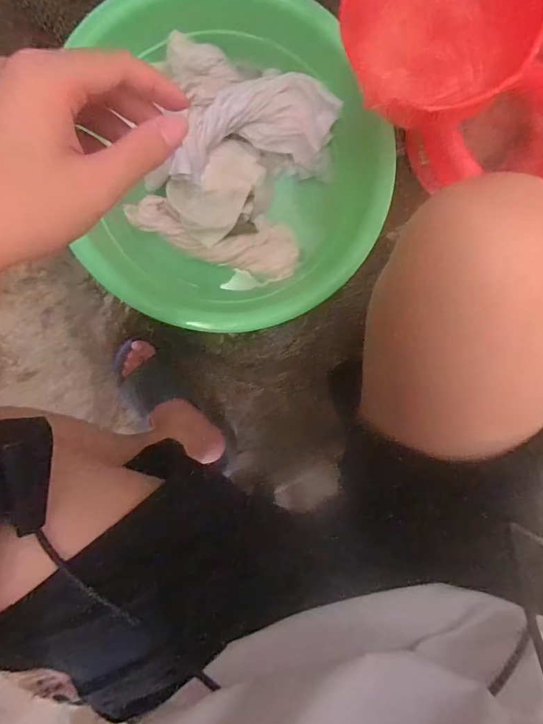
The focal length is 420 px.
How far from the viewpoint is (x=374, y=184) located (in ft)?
1.92

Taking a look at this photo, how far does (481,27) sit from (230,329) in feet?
1.42

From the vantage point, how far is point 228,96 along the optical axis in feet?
1.84

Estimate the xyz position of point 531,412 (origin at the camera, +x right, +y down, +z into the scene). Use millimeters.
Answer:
(168, 32, 265)

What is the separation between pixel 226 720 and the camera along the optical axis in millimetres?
257

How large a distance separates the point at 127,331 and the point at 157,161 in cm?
54.7

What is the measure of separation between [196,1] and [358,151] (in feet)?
0.95

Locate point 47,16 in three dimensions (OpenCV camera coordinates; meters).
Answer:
(-0.345, -0.536, 0.649)

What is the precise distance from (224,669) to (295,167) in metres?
0.63

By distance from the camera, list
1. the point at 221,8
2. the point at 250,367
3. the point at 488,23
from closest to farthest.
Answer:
the point at 488,23
the point at 221,8
the point at 250,367

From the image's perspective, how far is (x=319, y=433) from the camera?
75.4 cm

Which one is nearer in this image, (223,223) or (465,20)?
(465,20)

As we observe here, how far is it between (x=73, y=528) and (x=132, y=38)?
589 mm

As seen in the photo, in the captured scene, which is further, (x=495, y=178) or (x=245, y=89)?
(x=245, y=89)

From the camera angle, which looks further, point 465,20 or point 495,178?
point 465,20

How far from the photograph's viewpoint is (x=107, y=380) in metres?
0.75

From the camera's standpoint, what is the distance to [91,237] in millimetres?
548

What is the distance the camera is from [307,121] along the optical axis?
0.60 meters

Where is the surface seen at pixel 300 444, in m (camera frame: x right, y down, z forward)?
(0.054, 0.144, 0.761)

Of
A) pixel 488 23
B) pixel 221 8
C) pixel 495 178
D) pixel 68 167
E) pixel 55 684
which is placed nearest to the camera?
pixel 68 167

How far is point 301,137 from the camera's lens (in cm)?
61.3

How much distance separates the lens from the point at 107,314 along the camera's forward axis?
0.73 m
